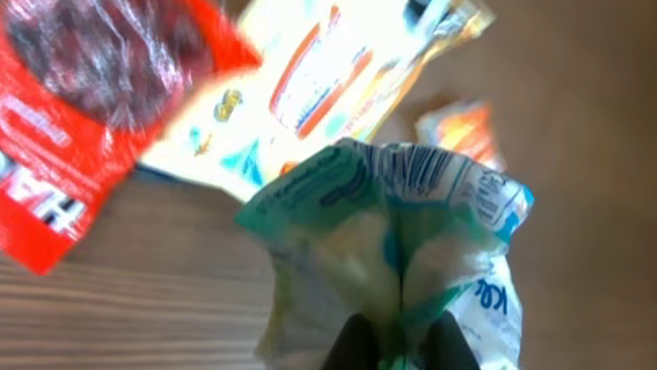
Estimate how far from the lens pixel (36, 105) is. (in inches) -> 10.1 inches
From the camera, how far is pixel (100, 124)? (in inches) -> 10.7 inches
What's the camera's distance to pixel (568, 136)? (in inches) -> 20.0 inches
How much distance separates the camera from pixel (592, 105)? (in inches) -> 20.3 inches
Give me the depth of pixel (498, 70). (in inches) -> 17.2 inches
What depth would a depth sensor at the camera report for pixel (287, 154)? (in inches) -> 12.9 inches
How long would a straight line from pixel (100, 124) to pixel (282, 79) be? (in inches) -> 3.9 inches
If you stretched a string from pixel (498, 70) straight to pixel (287, 154), how long would it be? (in inches) -> 8.5 inches
